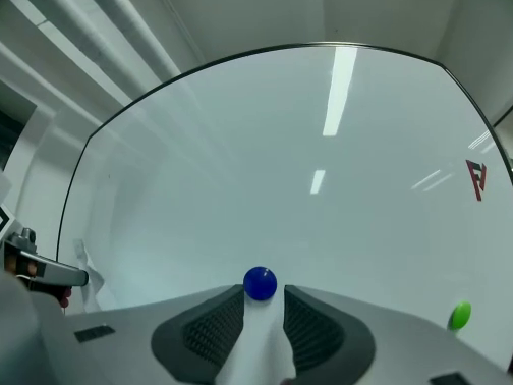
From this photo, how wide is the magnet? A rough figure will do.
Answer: Close to 3 cm.
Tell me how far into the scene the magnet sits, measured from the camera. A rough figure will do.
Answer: About 12 cm.
